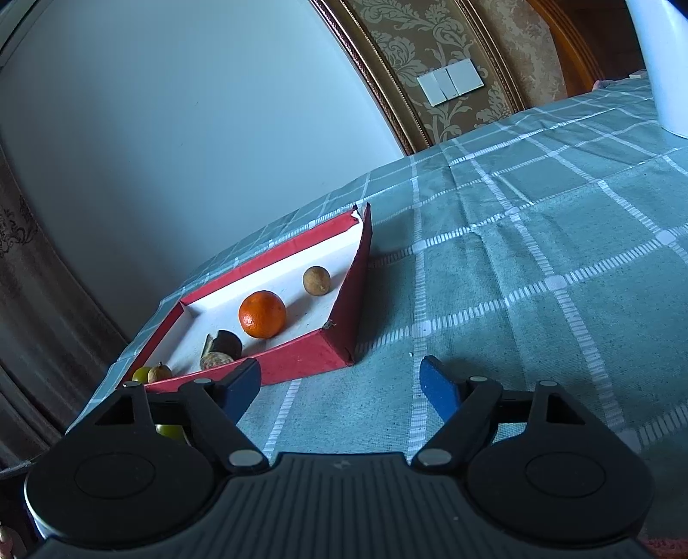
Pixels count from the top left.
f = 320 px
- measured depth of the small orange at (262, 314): 11 in
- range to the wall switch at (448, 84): 27 in
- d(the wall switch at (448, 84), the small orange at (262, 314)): 31 in
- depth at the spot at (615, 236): 6 in
